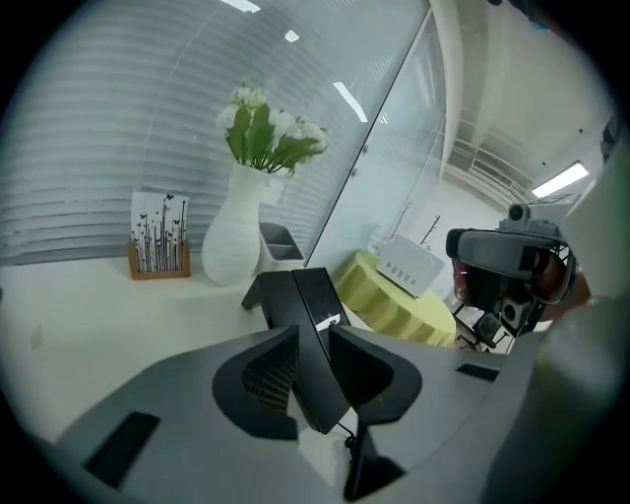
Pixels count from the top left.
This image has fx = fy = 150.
**Question:** ok so point x=312, y=209 and point x=284, y=130, which one is further away from the camera in this shot
**Answer:** Point x=312, y=209.

**Question:** Along the optical axis, what's the offset from point x=290, y=124 to point x=320, y=270, in centimetres? No need to be exact. Don't use digits.
**Answer:** Nine centimetres.

**Question:** Is point x=414, y=277 further away from the camera than point x=333, y=145? Answer yes or no.
**Answer:** Yes.

**Question:** Could you estimate how far point x=386, y=134 is from the camera, in centimetres? No need to be exact. Don't use digits.
**Answer:** Forty-eight centimetres.

